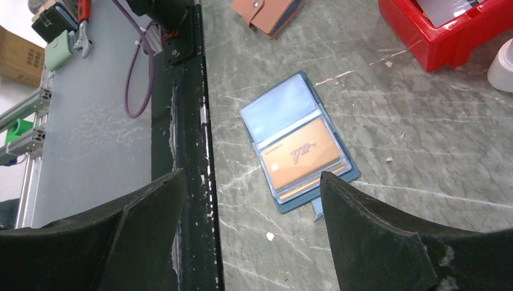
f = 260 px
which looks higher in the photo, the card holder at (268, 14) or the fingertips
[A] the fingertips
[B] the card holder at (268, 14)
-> [B] the card holder at (268, 14)
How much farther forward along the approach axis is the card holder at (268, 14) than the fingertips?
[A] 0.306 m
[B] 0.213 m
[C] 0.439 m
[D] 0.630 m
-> [A] 0.306 m
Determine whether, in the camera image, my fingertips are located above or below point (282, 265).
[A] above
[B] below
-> [A] above
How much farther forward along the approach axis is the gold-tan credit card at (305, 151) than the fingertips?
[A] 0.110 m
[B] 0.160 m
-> [A] 0.110 m
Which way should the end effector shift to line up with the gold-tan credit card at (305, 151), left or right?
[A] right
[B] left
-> [A] right
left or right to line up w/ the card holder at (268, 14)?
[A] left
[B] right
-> [B] right
